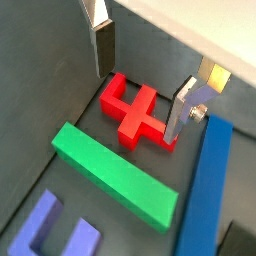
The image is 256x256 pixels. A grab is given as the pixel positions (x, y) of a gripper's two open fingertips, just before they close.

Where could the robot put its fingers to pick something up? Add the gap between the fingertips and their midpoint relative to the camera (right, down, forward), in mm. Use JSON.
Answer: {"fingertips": [[92, 201], [121, 151]], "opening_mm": 77, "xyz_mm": [-28, 56, 255]}

